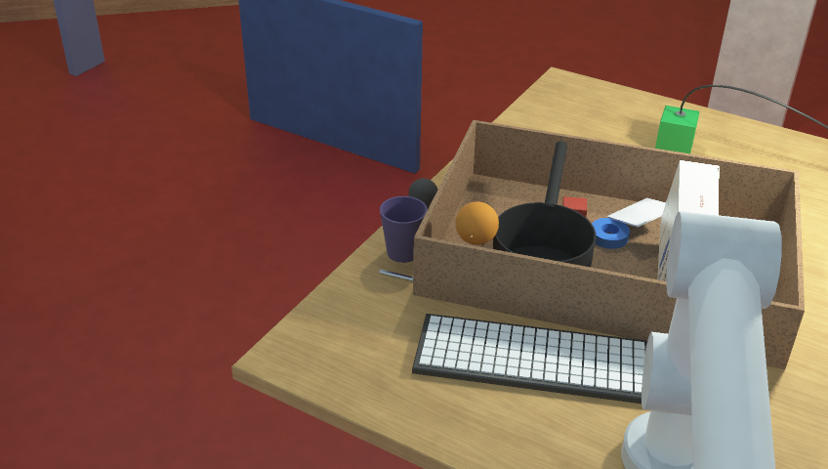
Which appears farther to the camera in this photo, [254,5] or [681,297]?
[254,5]

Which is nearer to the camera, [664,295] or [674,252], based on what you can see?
[674,252]

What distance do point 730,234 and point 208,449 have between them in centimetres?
164.0

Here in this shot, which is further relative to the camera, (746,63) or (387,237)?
(746,63)

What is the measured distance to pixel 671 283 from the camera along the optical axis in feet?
3.69

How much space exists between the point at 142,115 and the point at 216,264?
100.9 cm

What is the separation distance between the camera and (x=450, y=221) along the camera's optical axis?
179.5cm

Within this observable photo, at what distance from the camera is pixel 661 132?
1.98 metres

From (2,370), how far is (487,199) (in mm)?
1502

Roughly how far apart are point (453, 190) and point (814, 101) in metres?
2.63

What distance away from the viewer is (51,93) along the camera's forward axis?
3.84 m

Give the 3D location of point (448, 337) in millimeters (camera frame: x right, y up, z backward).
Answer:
(55, -162, -1529)

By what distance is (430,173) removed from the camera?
3.40 meters

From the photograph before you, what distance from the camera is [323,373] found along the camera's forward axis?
148.1 cm

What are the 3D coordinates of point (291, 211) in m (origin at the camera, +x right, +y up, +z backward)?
(-0.404, 0.076, -3.205)

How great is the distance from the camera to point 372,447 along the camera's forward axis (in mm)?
2393

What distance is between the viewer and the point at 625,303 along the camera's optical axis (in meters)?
1.52
